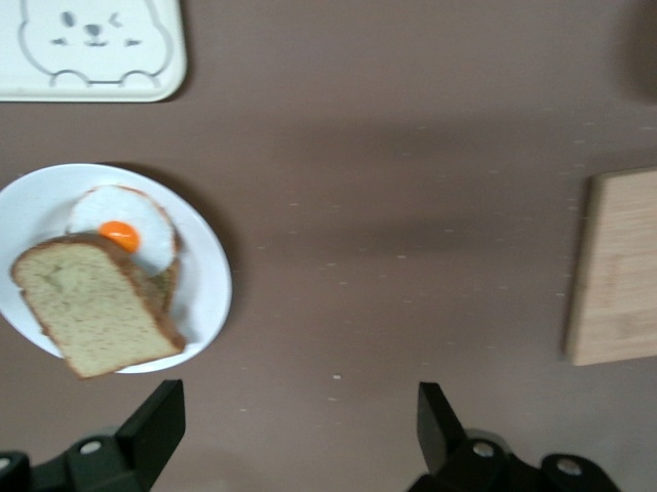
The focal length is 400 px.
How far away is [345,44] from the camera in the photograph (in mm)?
336

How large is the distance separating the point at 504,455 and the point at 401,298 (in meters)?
0.342

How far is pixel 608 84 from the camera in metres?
0.360

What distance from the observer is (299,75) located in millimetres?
344

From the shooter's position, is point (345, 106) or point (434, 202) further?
point (434, 202)

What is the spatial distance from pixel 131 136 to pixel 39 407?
1.193ft

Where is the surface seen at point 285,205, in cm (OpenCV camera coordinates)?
(-4.4, -4.2, 39.2)

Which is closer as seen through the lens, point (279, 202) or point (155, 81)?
point (155, 81)

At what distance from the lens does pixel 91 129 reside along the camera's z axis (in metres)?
0.352

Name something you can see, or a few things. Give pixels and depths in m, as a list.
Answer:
- plate (210, 292): 0.396 m
- bear-printed tray (165, 77): 0.334 m

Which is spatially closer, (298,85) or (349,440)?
(298,85)

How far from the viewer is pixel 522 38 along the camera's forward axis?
0.341m

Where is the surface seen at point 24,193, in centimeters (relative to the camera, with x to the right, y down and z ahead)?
(-26.3, -4.7, 33.7)

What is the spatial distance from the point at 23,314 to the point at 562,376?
0.617 meters

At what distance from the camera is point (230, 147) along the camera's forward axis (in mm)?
366

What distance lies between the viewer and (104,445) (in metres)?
0.108

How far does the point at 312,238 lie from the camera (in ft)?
1.339

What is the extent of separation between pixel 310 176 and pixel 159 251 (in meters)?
0.157
